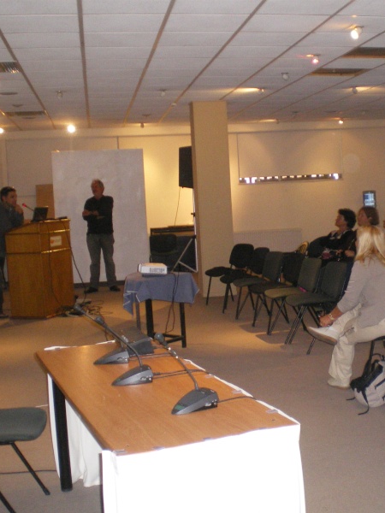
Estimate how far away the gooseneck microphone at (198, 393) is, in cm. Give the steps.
Opposite edges: (160, 333), (179, 415)
Actual size across the line of sight ≈ 33.1 cm
Size in the image = √((179 − 160)² + (415 − 333)²) = 84 px
Focal length ≈ 660 px
Distance from the camera = focal length × actual size ÷ size in the image = 660 × 33.1 ÷ 84 = 260.1 cm
